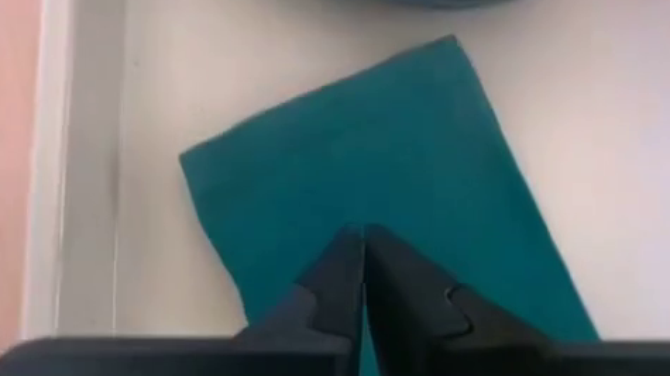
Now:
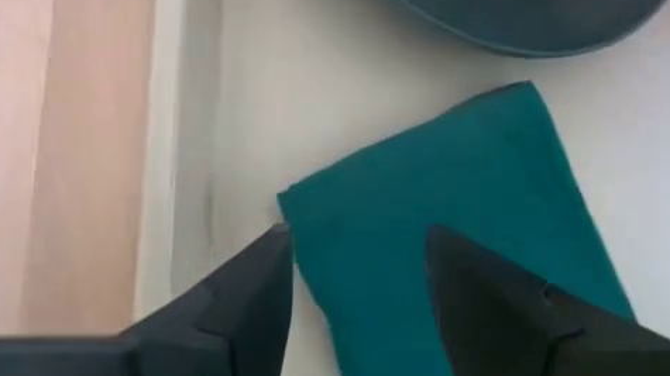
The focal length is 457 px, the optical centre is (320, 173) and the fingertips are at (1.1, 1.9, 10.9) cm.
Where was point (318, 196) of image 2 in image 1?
[224, 156]
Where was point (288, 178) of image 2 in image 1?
[195, 138]
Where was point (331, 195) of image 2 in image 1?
[238, 155]
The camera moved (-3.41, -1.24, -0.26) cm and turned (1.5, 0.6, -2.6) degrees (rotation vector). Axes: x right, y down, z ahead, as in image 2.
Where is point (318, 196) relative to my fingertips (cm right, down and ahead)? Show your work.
Match in image 1: (224, 156)
Lens distortion: small
Corrected for the turn = (224, 156) rotated by (-1.5, -0.6, 2.6) degrees = (220, 163)
Shift in x = 220 - 318 = -98 px
Pixels from centre = 220 - 320 = -100 px
Depth = (focal length * move right - pixels from centre * move ahead) / shift = (457 * (-3.41) - (-100) * (-0.26)) / (-98) = (-1558.37 - 26) / (-98) = -1584.37 / (-98) = 16.2 cm
Right of the camera = (x - centre x) * depth / focal length = (318 - 320) * 16.2 / 457 = -0.1 cm
Down from the camera = (y - centre y) * depth / focal length = (196 - 173) * 16.2 / 457 = 0.8 cm
From the fingertips = (right, down, depth) - fingertips = (-0.1, 0.8, 16.2) - (1.1, 1.9, 10.9) = (-1.2, -1.1, 5.3) cm
Would closing now pinch that exact spot? no
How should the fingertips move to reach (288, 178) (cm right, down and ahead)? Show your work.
Match in image 1: (195, 138)
Lens distortion: small
Corrected for the turn = (195, 138) rotated by (-1.5, -0.6, 2.6) degrees = (192, 144)
Shift in x = 192 - 288 = -96 px
Pixels from centre = 192 - 320 = -128 px
Depth = (focal length * move right - pixels from centre * move ahead) / shift = (457 * (-3.41) - (-128) * (-0.26)) / (-96) = (-1558.37 - 33.28) / (-96) = -1591.65 / (-96) = 16.6 cm
Right of the camera = (x - centre x) * depth / focal length = (288 - 320) * 16.6 / 457 = -1.2 cm
Down from the camera = (y - centre y) * depth / focal length = (178 - 173) * 16.6 / 457 = 0.2 cm
From the fingertips = (right, down, depth) - fingertips = (-1.2, 0.2, 16.6) - (1.1, 1.9, 10.9) = (-2.3, -1.7, 5.7) cm
Would closing now pinch that exact spot? no
